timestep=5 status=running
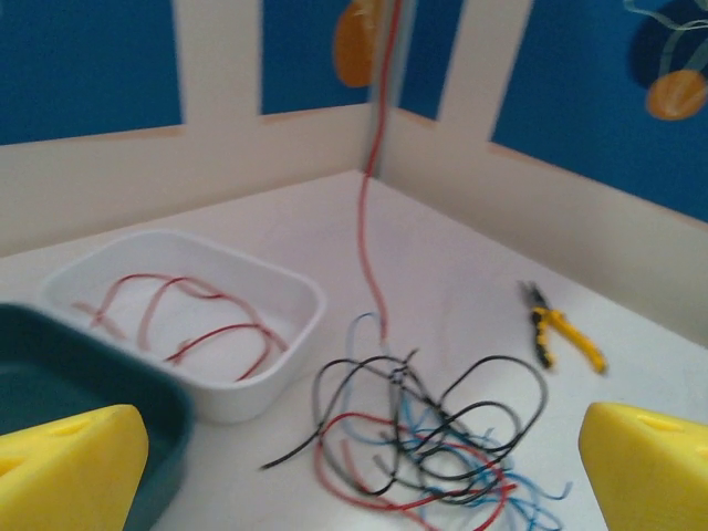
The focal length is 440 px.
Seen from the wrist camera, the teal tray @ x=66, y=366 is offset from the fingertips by 24.9 centimeters left.
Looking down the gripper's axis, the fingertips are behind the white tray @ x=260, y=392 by 19.9 centimeters.
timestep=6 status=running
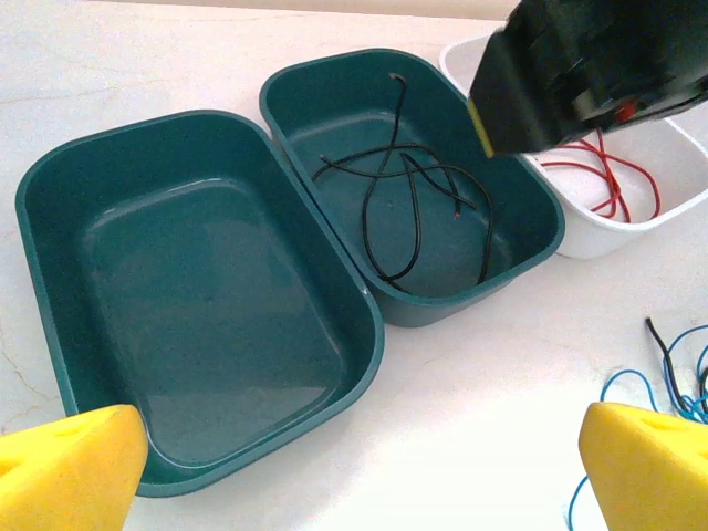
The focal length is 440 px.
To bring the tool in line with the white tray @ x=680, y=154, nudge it right.
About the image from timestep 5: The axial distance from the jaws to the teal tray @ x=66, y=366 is 22.3 centimeters.
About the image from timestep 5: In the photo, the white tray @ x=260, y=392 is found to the left of the gripper.
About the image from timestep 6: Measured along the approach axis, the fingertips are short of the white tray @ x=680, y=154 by 31.8 centimeters.
